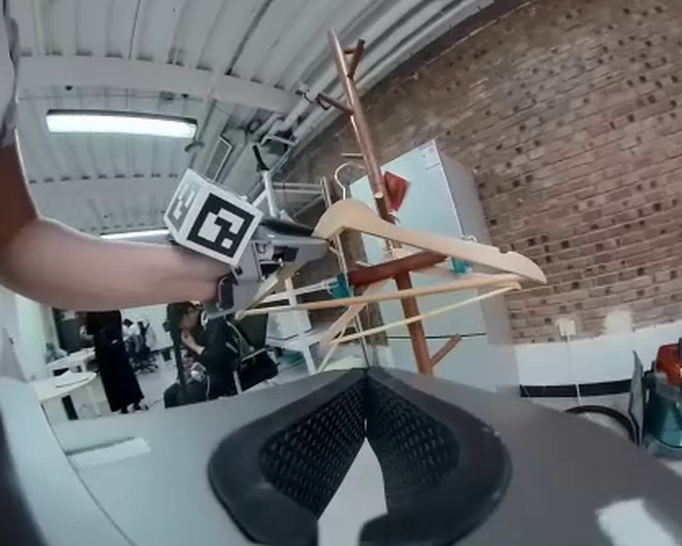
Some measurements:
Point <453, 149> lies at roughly 134.6 cm from the camera.
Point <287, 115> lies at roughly 209.3 cm from the camera.
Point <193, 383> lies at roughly 159.7 cm from the camera.
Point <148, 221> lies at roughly 398.5 cm from the camera.
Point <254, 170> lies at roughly 289.6 cm from the camera.
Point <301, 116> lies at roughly 209.2 cm from the camera.
